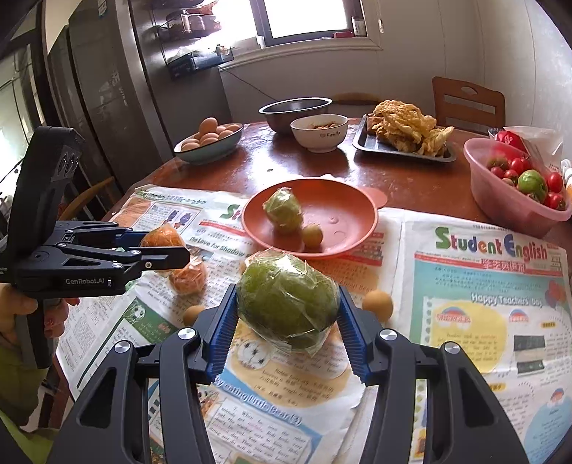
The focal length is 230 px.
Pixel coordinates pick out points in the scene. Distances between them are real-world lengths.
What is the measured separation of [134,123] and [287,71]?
2.692 ft

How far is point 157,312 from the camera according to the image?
0.209 m

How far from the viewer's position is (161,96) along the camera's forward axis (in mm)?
715

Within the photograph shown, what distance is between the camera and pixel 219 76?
3.376ft

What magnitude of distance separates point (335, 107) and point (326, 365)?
4.077ft

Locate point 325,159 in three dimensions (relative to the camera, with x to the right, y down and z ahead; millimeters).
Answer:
(73, -133, 400)

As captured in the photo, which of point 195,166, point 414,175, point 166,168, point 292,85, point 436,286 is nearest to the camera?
point 436,286

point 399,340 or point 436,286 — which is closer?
point 399,340

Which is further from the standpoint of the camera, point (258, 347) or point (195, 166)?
point (195, 166)

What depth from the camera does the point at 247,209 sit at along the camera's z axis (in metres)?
0.274

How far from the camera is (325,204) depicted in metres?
0.287

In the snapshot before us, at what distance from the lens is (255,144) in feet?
1.739

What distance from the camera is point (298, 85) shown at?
41.60 inches

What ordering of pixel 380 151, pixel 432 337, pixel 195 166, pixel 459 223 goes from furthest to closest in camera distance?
pixel 195 166, pixel 380 151, pixel 459 223, pixel 432 337

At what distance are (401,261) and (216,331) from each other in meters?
0.191

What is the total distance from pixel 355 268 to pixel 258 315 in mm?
145

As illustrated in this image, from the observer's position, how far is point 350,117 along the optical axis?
3.598 feet

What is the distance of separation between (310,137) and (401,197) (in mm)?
198

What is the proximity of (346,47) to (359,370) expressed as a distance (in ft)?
4.238

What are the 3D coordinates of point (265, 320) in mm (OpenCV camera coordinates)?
(-9, 36, 89)

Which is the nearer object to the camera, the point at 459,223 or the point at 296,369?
the point at 296,369

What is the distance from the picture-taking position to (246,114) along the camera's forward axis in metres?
1.215

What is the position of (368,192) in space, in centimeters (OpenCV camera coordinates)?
(9.9, -4.7, 25.7)
